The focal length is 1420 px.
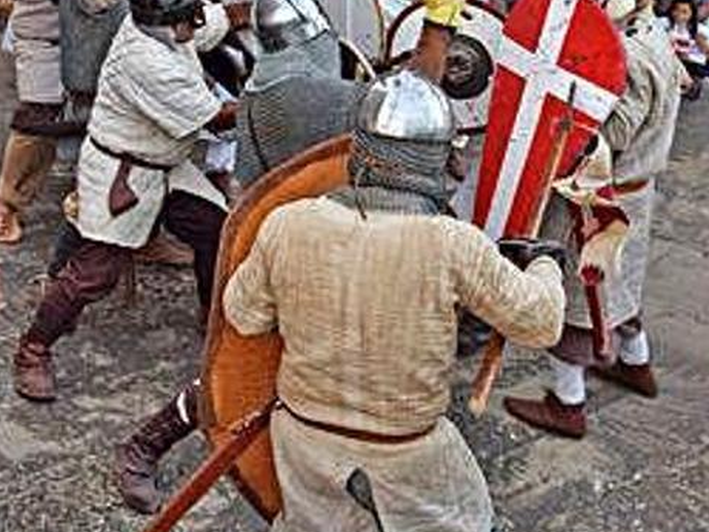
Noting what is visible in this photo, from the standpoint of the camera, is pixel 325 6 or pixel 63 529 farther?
pixel 325 6

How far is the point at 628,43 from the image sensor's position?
169 inches

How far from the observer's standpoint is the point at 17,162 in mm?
5498

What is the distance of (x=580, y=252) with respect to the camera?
4.34m

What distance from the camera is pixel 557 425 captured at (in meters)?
4.56

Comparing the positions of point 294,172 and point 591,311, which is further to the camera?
point 591,311

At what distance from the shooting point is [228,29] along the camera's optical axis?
505 centimetres

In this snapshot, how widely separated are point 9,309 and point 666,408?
2.32 meters

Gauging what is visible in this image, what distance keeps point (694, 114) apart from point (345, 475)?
5.48 meters

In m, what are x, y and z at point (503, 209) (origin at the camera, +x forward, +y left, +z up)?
(4.13, -0.43, 0.16)

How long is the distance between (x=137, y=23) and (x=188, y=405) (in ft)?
3.91

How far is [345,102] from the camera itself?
3.97 m

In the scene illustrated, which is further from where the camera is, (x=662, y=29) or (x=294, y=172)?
(x=662, y=29)

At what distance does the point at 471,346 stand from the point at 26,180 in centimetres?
189

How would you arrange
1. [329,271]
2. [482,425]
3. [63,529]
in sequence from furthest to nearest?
1. [482,425]
2. [63,529]
3. [329,271]

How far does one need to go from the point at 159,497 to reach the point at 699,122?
187 inches

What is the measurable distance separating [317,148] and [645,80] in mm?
1545

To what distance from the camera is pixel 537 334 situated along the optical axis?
2835 mm

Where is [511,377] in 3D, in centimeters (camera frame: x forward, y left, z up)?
(492, -54, -38)

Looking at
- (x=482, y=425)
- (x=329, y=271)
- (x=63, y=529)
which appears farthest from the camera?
(x=482, y=425)

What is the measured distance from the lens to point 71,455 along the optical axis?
13.9ft

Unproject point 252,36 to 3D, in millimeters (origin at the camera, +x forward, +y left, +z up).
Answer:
(5033, 360, 816)

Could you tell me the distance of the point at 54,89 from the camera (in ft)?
18.2
